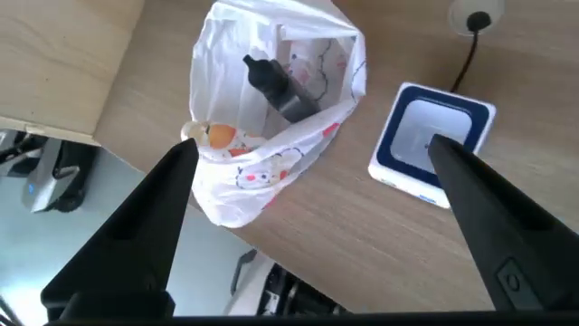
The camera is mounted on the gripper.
The range from the camera to the spot at pixel column 351, row 249 is 368 mm.
The spot at pixel column 404, row 161 lies at roughly 307 mm from the camera.
The distance from the spot at pixel column 41, row 22 to the spot at pixel column 80, row 76 is 102 mm.
Measured from the camera, the spot at pixel column 41, row 22 is 478 mm away.
The z-distance from the camera to the spot at pixel column 80, row 76 is 555 mm.
Looking at the spot at pixel column 389, row 44 and the spot at pixel column 502, row 129, what sits nearer the lens is the spot at pixel column 502, row 129.
The spot at pixel column 351, row 249 and the spot at pixel column 404, row 161 are 132 mm apart.
